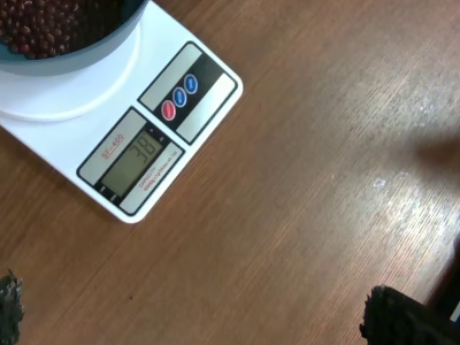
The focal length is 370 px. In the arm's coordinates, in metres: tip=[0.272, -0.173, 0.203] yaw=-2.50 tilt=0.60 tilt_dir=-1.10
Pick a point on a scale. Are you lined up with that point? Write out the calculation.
Scale: pixel (119, 119)
Going straight down, the gripper lands at: (166, 248)
Gap right in the picture ≈ -0.039 m
Gap up in the picture ≈ 0.099 m
Picture right, in the arm's axes = (cos(yaw), sin(yaw)) = (cos(-2.50), sin(-2.50)) = (-0.801, -0.598)
Picture up, in the arm's axes = (-sin(yaw), cos(yaw)) = (0.598, -0.801)
Move = gap right · picture right + gap up · picture up = -0.039 · (-0.801, -0.598) + 0.099 · (0.598, -0.801) = (0.090, -0.056) m
New position = tip + move = (0.272, -0.173) + (0.090, -0.056) = (0.362, -0.229) m
Length of the move = √(0.090² + (-0.056)²) = 0.106 m
Lined up (within 0.02 m)? 0.106 ≥ 0.02, so no
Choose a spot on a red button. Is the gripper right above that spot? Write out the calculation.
Red button: pixel (167, 108)
Going straight down, the gripper lands at: (166, 248)
Gap right in the picture ≈ -0.002 m
Gap up in the picture ≈ 0.110 m
Picture right, in the arm's axes = (cos(yaw), sin(yaw)) = (cos(-2.50), sin(-2.50)) = (-0.801, -0.598)
Picture up, in the arm's axes = (-sin(yaw), cos(yaw)) = (0.598, -0.801)
Move = gap right · picture right + gap up · picture up = -0.002 · (-0.801, -0.598) + 0.110 · (0.598, -0.801) = (0.067, -0.087) m
New position = tip + move = (0.272, -0.173) + (0.067, -0.087) = (0.339, -0.260) m
Length of the move = √(0.067² + (-0.087)²) = 0.110 m
Lined up (within 0.02 m)? 0.110 ≥ 0.02, so no
